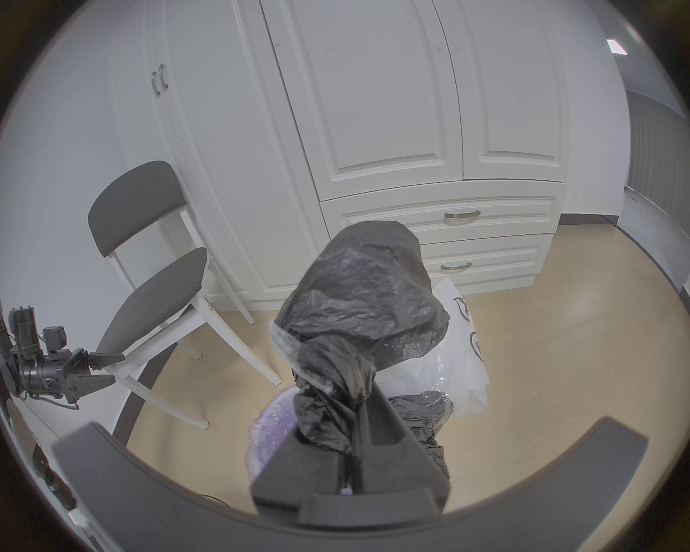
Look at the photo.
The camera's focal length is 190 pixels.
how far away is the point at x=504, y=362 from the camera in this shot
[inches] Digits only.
16.8
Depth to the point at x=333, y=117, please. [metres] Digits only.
0.360
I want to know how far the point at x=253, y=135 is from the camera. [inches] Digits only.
15.5
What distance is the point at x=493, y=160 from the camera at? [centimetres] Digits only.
35.7
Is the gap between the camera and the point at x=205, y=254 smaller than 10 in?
no
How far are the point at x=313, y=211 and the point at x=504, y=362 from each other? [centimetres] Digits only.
73.8
